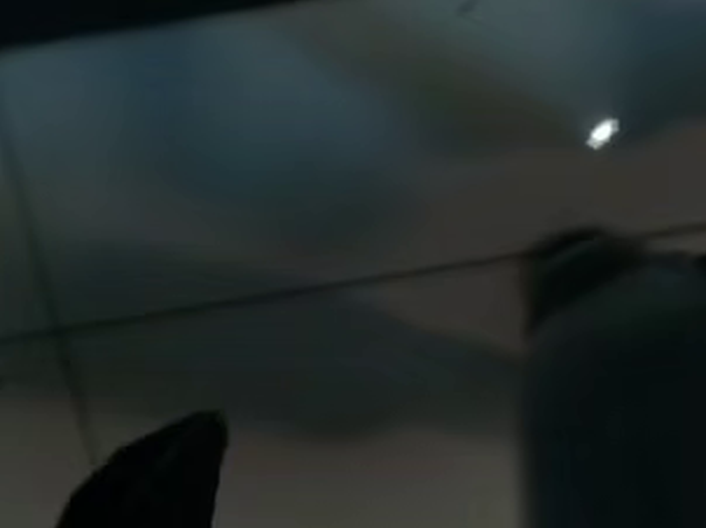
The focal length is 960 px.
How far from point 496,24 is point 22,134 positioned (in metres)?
0.298

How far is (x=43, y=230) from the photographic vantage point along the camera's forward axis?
0.625 meters

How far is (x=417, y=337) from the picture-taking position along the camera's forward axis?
0.596 m

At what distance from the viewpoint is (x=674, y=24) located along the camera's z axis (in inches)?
22.07

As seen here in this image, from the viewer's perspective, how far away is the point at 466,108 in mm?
578

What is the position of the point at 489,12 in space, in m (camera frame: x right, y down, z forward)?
(0.081, -0.147, 0.569)

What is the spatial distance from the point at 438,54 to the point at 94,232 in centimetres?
24.0

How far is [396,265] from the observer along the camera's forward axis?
0.591 m

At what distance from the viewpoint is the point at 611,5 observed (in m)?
0.563

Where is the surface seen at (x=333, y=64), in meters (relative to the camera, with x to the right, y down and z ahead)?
(-0.010, -0.118, 0.585)

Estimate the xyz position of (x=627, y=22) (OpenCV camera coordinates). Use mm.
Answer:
(162, -142, 563)

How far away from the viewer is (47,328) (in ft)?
2.085

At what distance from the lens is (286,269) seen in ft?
1.974

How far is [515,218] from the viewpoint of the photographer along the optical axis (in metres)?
0.583
